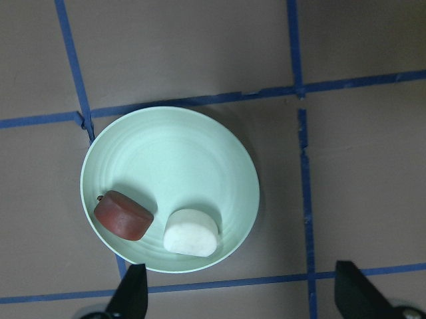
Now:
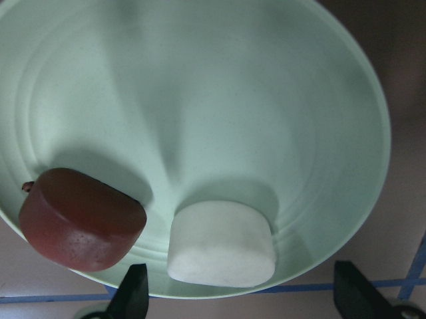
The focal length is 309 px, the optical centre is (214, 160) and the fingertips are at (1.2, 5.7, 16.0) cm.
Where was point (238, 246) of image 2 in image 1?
[197, 224]
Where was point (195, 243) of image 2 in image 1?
[176, 222]
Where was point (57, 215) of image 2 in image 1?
[115, 205]
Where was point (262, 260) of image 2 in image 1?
[209, 233]
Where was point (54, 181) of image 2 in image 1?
[113, 194]
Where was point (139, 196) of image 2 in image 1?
[150, 209]
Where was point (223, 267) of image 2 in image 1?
[190, 236]
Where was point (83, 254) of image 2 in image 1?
[124, 225]
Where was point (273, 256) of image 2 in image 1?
[216, 236]
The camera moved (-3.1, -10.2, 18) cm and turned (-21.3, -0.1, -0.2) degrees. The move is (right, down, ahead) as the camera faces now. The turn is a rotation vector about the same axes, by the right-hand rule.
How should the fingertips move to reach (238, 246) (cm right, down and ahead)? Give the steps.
Same point in image 1: (197, 224)
Lens distortion: small
Corrected for the turn = (197, 224) rotated by (21.3, 0.1, 0.2) degrees = (198, 108)
Disparity in y = 108 - 246 = -138 px
Pixels from centre = 108 - 160 = -52 px
Depth = (focal length * move down - pixels from centre * move ahead) / disparity = (309 * (-10.2) - (-52) * 18) / (-138) = (-3151.8 - (-936)) / (-138) = -2215.8 / (-138) = 16.1 cm
Right of the camera = (x - centre x) * depth / focal length = (238 - 214) * 16.1 / 309 = 1.3 cm
Down from the camera = (y - centre y) * depth / focal length = (246 - 160) * 16.1 / 309 = 4.5 cm
Offset = (right, down, depth) - fingertips = (1.3, 4.5, 16.1) - (1.2, 5.7, 16.0) = (0.1, -1.2, 0.1) cm
Would closing now pinch that exact spot? maybe
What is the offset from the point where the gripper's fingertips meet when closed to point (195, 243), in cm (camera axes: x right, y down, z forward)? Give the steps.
Same point in image 1: (176, 222)
Lens distortion: small
Corrected for the turn = (176, 222) rotated by (21.3, 0.1, 0.2) degrees = (177, 106)
Disparity in y = 106 - 243 = -137 px
Pixels from centre = 106 - 160 = -54 px
Depth = (focal length * move down - pixels from centre * move ahead) / disparity = (309 * (-10.2) - (-54) * 18) / (-137) = (-3151.8 - (-972)) / (-137) = -2179.8 / (-137) = 15.9 cm
Right of the camera = (x - centre x) * depth / focal length = (195 - 214) * 15.9 / 309 = -1.0 cm
Down from the camera = (y - centre y) * depth / focal length = (243 - 160) * 15.9 / 309 = 4.3 cm
Offset = (right, down, depth) - fingertips = (-1.0, 4.3, 15.9) - (1.2, 5.7, 16.0) = (-2.2, -1.4, -0.1) cm
Would closing now pinch that exact spot? maybe
